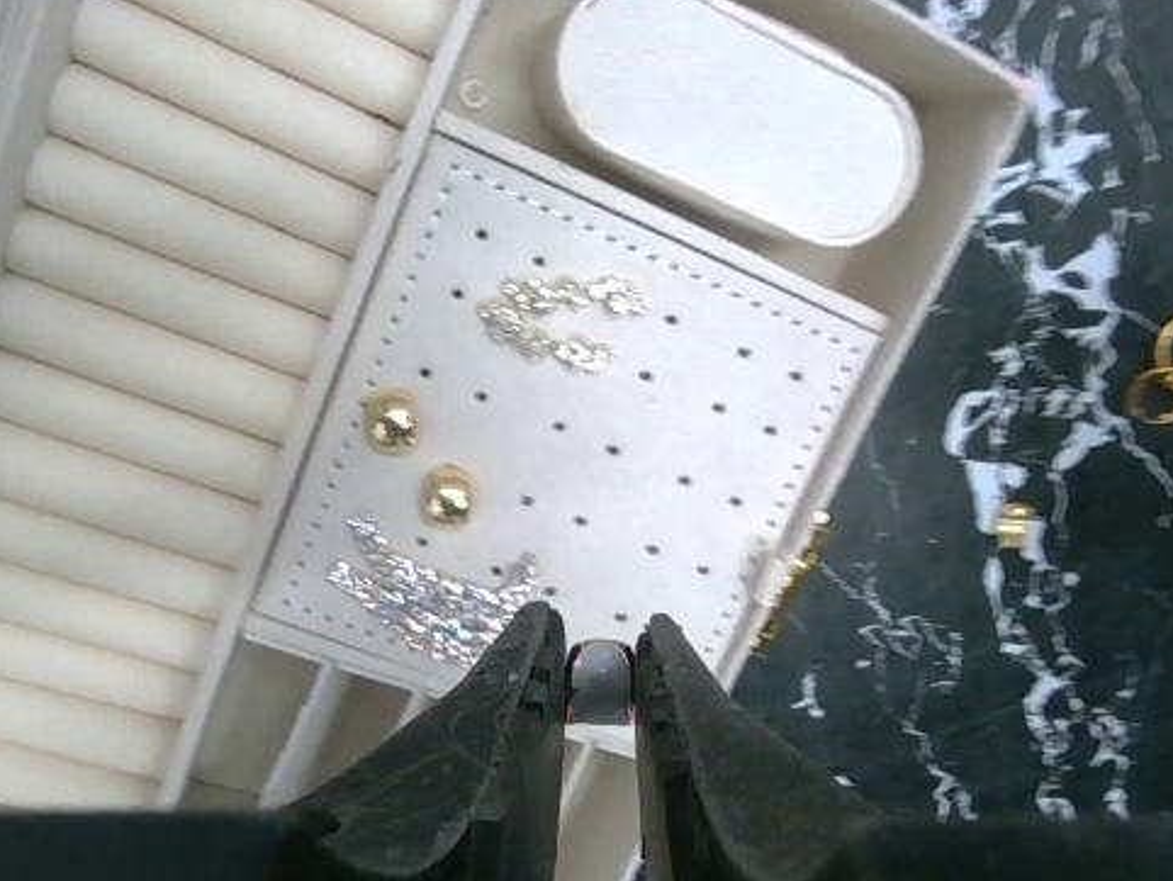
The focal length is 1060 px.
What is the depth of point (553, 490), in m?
0.215
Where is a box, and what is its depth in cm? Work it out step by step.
Location: (675, 458)
Endpoints: (331, 312), (818, 515)
Apparent size = √((818 − 331)² + (515 − 312)²) = 528 px
True size ≈ 10.5 cm
Distance = focal length × true size / apparent size = 1060 × 10.5 / 528 = 21.1 cm
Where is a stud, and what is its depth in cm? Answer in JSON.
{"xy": [449, 497], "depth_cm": 21.1}
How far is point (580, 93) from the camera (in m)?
0.184
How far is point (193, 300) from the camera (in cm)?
20.1
